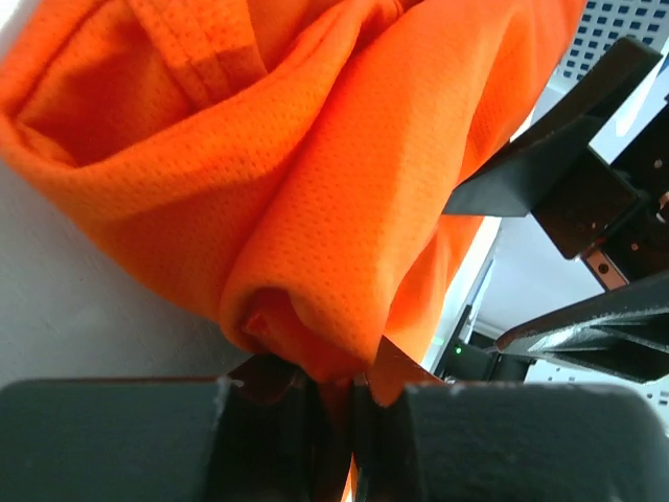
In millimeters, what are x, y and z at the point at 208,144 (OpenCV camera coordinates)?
(-22, -23, 76)

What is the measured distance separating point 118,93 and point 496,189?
0.186 meters

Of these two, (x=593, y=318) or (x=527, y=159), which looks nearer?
(x=593, y=318)

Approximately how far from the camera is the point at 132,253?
0.274 feet

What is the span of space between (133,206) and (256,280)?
27mm

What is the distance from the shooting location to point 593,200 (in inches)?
8.77

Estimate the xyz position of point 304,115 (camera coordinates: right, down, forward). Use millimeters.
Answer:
(-4, -31, 84)

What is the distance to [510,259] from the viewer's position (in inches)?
33.63

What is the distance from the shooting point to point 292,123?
8.3 cm

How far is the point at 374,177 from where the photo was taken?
0.084 meters

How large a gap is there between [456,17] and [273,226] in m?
0.073

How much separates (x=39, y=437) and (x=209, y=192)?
0.058m

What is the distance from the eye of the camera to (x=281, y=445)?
0.169 feet

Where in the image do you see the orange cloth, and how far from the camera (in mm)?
[335, 391], 84 mm

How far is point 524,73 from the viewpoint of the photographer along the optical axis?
138mm

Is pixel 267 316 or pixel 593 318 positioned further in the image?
pixel 593 318

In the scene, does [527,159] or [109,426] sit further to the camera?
[527,159]

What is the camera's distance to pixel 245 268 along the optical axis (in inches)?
3.23
